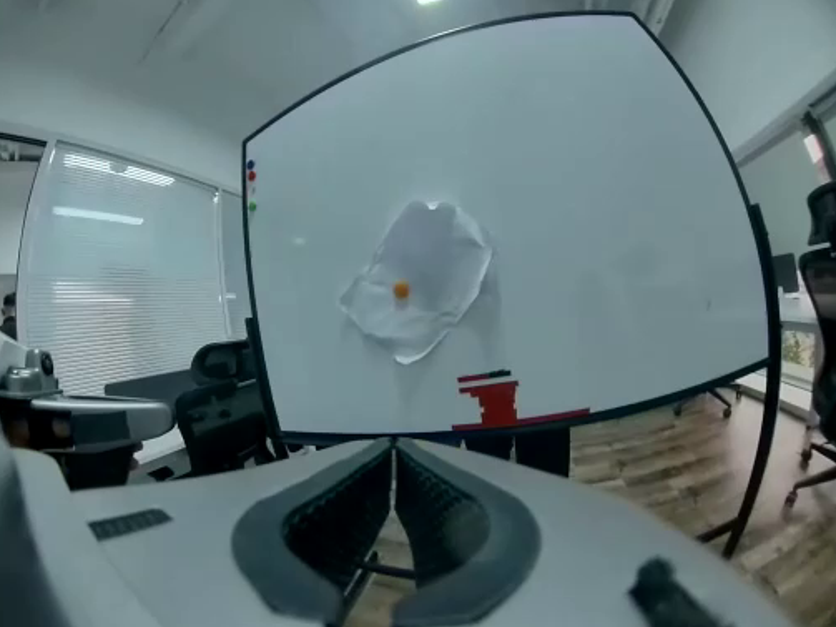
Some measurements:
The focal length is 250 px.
[request] Width of the paper @ x=419, y=278 please. Measure in centimeters. No need to be exact.
[reply] 29
